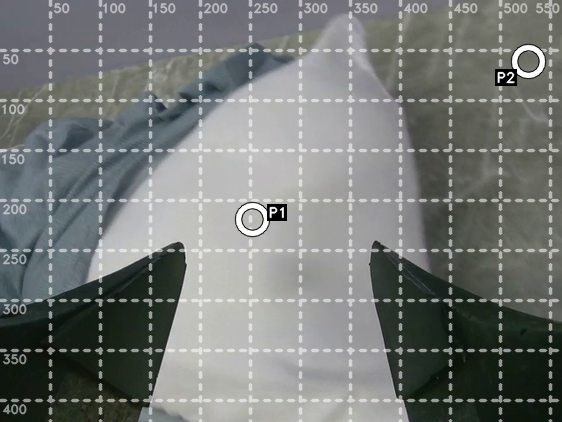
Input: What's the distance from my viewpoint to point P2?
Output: The camera is 0.346 m from point P2.
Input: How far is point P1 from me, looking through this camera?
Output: About 0.218 m from the camera.
